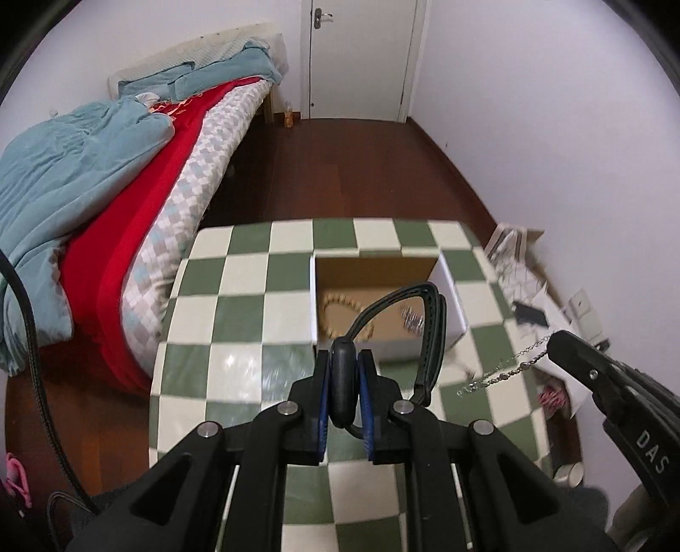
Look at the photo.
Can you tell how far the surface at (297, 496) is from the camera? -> 22.8 cm or so.
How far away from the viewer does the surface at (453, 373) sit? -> Close to 32.7 cm.
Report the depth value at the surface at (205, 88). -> It's about 111.2 cm away.
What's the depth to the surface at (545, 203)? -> Close to 76.9 cm.
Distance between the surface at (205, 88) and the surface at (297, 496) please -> Estimated: 193.7 cm.
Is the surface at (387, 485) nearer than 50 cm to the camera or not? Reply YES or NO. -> YES
